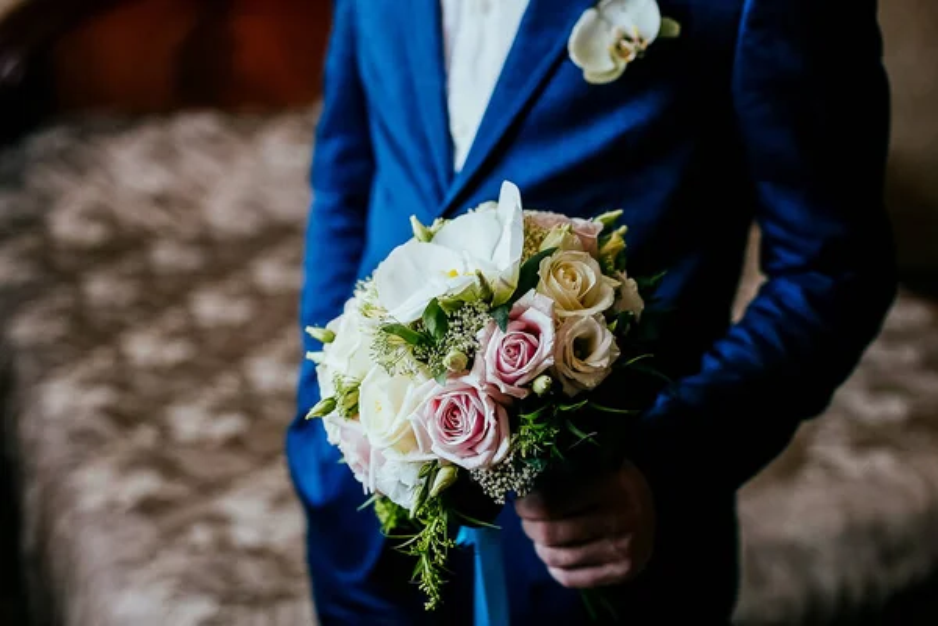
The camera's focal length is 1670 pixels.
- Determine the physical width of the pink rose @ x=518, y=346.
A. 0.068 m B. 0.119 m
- A
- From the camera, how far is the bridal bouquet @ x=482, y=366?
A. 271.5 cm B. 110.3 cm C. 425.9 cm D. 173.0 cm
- B
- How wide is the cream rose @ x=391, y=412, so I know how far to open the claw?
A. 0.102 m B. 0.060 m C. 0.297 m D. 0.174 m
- B
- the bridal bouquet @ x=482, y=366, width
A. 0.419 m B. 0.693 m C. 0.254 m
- C
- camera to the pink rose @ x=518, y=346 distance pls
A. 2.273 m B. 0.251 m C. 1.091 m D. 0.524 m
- C
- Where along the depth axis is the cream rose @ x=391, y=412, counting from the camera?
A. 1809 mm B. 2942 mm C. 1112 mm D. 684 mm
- C
